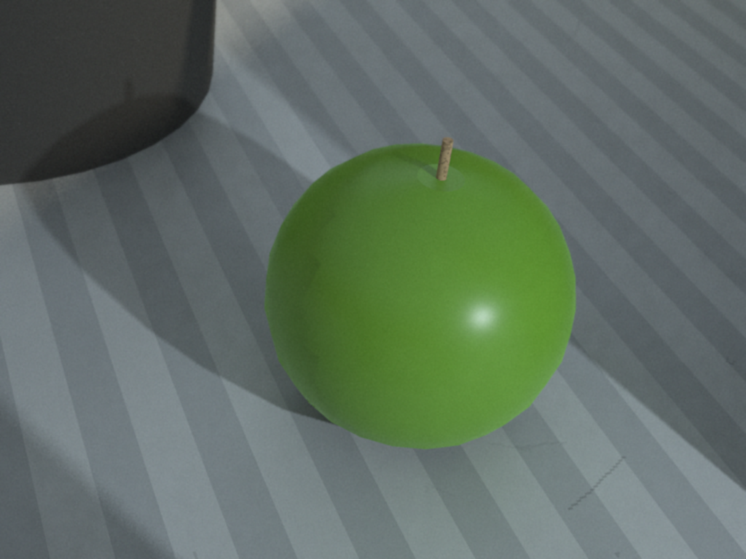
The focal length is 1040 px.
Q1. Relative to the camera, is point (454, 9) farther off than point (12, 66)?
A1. Yep

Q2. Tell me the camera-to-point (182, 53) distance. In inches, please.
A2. 14.1

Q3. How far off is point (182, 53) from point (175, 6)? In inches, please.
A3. 0.8

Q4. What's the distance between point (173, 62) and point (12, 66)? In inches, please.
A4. 2.3

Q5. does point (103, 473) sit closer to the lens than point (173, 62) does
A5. Yep

